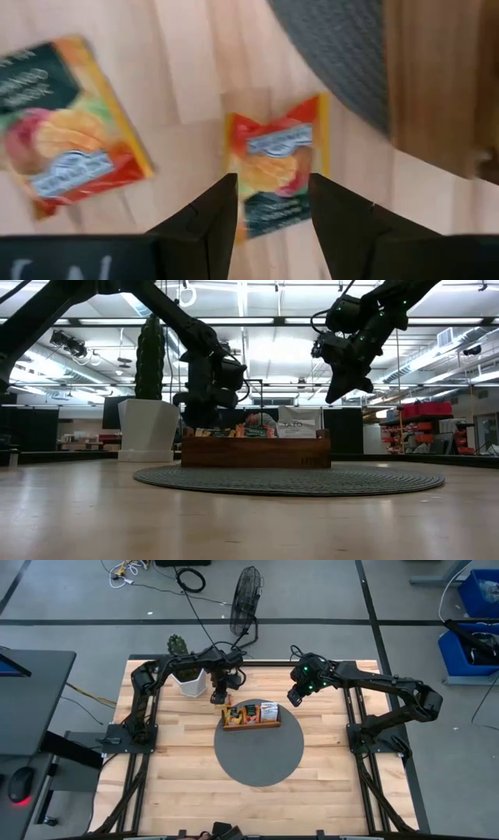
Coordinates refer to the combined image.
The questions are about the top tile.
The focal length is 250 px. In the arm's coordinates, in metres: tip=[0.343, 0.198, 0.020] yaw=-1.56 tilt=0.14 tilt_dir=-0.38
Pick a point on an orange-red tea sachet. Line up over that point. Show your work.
Orange-red tea sachet: pixel (276, 164)
Spot straight below the gripper: (269, 170)
Gap right in the image ≈ 0.003 m
Gap up in the image ≈ 0.004 m
Image right, in the arm's axes = (cos(yaw), sin(yaw)) = (cos(-1.56), sin(-1.56)) = (0.011, -1.000)
Image up, in the arm's axes = (-sin(yaw), cos(yaw)) = (1.000, 0.011)
Move = gap right × image right + gap up × image up = 0.003 × (0.011, -1.000) + 0.004 × (1.000, 0.011) = (0.004, -0.003) m
Target = tip + move = (0.343, 0.198) + (0.004, -0.003) = (0.347, 0.195) m
Distance to move = √(0.004² + (-0.003)²) = 0.005 m
Already lined up (within 0.02 m)? 0.005 < 0.02, so yes
